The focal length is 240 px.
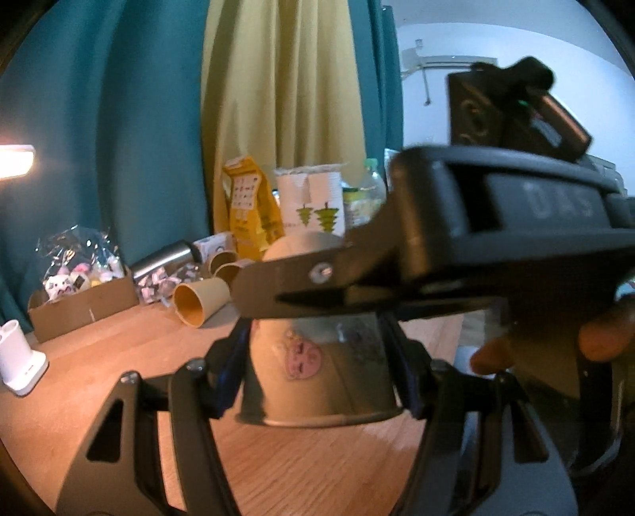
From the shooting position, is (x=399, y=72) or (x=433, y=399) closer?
(x=433, y=399)

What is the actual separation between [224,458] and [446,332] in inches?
12.15

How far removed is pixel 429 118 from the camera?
73.76 inches

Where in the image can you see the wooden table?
(99, 368)

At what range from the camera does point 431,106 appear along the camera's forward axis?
1818mm

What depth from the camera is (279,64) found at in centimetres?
61.0

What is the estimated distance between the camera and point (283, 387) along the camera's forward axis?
3.03 inches

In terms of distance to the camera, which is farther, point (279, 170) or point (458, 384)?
point (279, 170)

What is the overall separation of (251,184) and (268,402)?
53.9 centimetres

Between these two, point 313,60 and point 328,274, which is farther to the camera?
point 313,60

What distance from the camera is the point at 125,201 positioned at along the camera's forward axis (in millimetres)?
392

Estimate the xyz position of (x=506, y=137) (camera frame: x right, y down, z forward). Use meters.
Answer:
(0.076, -0.048, 0.066)

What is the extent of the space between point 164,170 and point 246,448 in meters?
0.549

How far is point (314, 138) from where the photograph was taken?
2.644 ft

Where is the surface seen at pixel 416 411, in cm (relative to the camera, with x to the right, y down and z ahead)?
(3.3, 5.1, 6.5)

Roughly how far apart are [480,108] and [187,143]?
1.989ft

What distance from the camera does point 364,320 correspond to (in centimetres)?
9.6

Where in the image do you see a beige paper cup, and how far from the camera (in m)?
[318,369], 0.079 m

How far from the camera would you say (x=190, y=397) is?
0.058m
